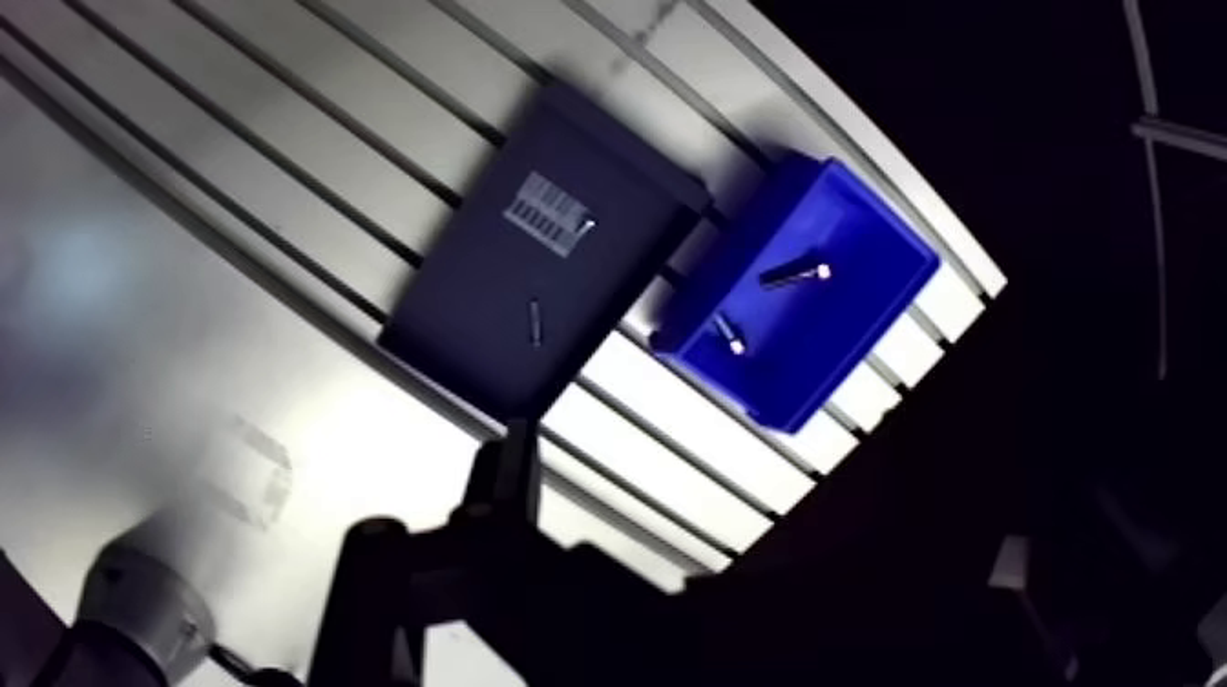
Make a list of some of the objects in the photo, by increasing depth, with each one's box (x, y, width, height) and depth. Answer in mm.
dark gray plastic tray: [380, 82, 330, 340], 451 mm
small metal screw: [760, 258, 73, 31], 461 mm
blue plastic bin: [652, 153, 288, 280], 491 mm

